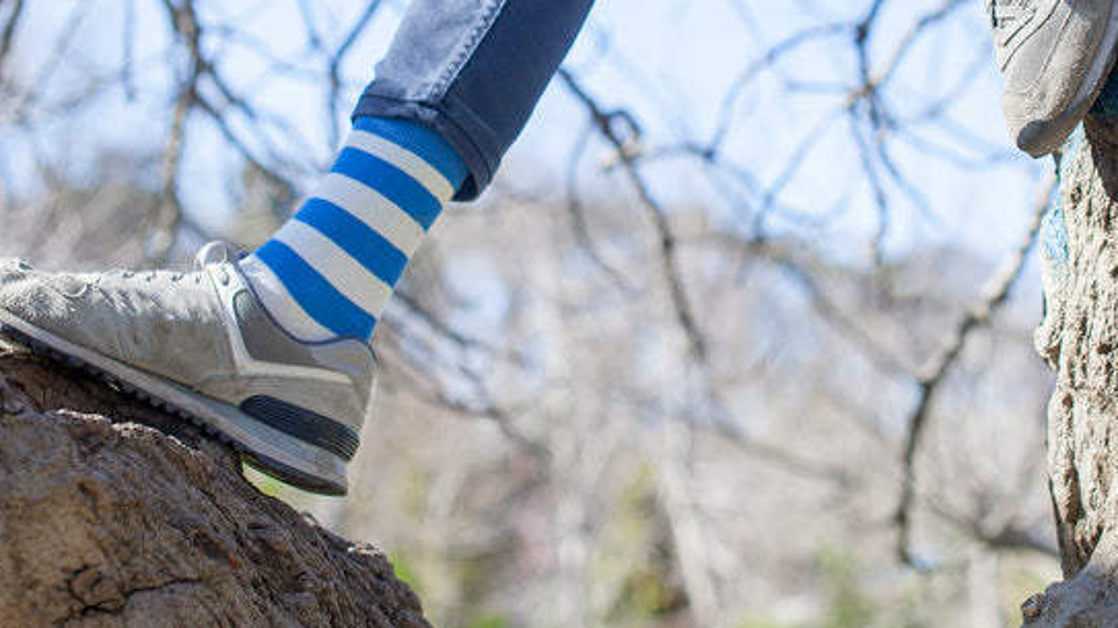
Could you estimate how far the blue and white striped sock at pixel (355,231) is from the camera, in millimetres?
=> ~1159 millimetres
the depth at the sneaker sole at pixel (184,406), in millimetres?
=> ~1106 millimetres
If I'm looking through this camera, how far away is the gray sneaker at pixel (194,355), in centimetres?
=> ~109.9 centimetres
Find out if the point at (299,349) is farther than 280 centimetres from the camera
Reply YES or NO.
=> NO
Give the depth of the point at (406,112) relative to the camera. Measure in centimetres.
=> ~116.2 centimetres
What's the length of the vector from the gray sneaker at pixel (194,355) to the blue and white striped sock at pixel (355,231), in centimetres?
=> ~12.8 centimetres
